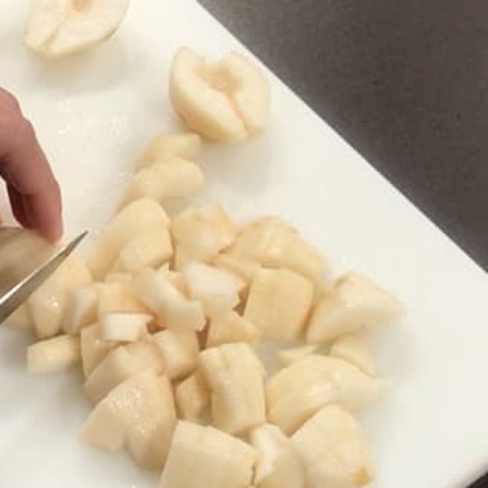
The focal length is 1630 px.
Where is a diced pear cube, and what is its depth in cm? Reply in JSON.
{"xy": [316, 389], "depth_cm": 63.3}
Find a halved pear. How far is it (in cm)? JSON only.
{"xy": [75, 11], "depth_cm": 75.0}
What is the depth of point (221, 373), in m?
0.63
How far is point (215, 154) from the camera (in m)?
0.72
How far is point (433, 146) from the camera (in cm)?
78.3
